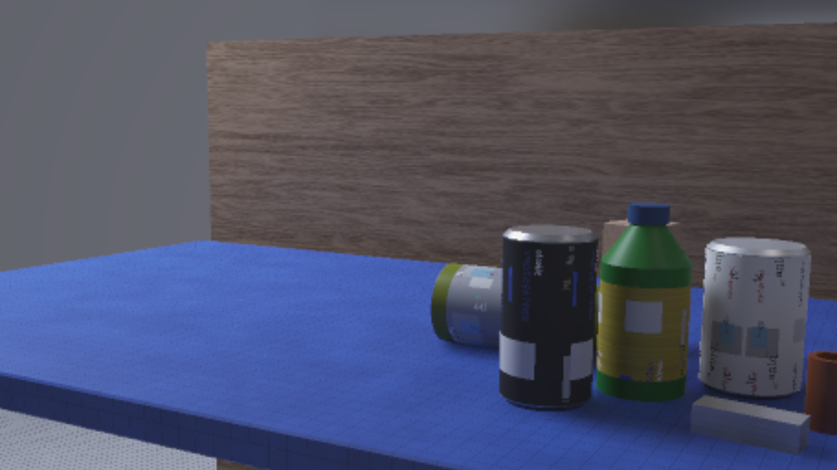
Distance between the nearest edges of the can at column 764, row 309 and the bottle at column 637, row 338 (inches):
0.6
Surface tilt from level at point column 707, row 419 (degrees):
90
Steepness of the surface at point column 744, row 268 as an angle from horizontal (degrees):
90
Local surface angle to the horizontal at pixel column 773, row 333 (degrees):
90
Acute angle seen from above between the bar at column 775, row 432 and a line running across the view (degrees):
37
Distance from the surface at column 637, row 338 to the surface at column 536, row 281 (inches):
3.6
